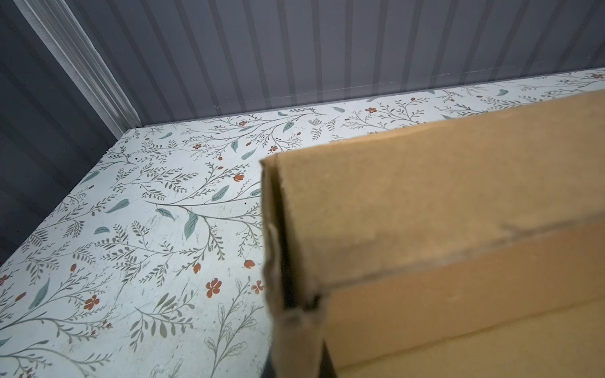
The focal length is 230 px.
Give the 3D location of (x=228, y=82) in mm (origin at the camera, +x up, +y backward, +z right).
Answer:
(205, -462, -153)

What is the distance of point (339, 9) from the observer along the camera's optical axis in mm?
381

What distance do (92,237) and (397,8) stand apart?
55.5 centimetres

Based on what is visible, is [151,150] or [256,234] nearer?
[256,234]

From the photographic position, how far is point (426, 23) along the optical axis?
395 mm

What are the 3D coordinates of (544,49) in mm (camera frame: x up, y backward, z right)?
(238, -423, 441)

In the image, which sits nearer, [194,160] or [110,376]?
[110,376]

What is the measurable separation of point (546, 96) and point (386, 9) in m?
0.28

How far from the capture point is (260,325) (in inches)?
7.67

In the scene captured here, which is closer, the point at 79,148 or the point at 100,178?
the point at 100,178

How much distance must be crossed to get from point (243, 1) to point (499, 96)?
1.475 feet

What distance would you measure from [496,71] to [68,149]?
2.654 ft

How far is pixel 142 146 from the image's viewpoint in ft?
1.37

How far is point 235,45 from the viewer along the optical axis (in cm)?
41.7

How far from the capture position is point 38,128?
352 millimetres

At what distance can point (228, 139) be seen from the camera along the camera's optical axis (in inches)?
15.65

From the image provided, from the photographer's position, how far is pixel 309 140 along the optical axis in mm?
368
